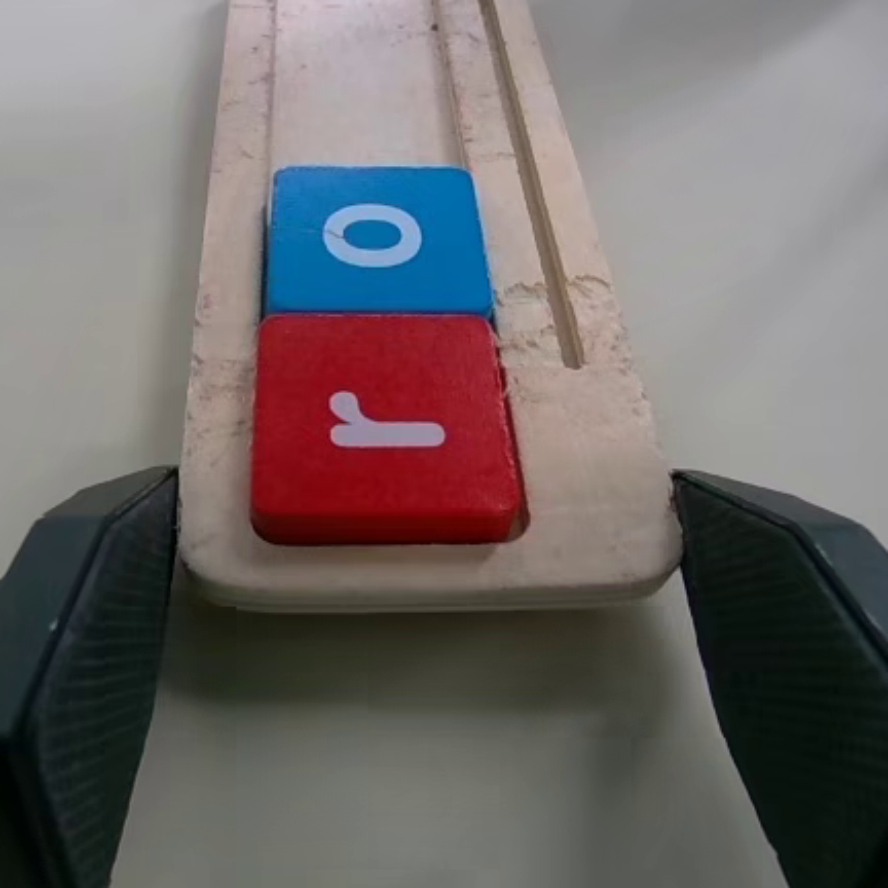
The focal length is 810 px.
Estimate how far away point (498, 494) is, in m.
0.093
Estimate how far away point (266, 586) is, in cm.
9.1
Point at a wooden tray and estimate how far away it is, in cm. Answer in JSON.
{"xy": [371, 56], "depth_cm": 15.8}
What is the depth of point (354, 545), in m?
0.093
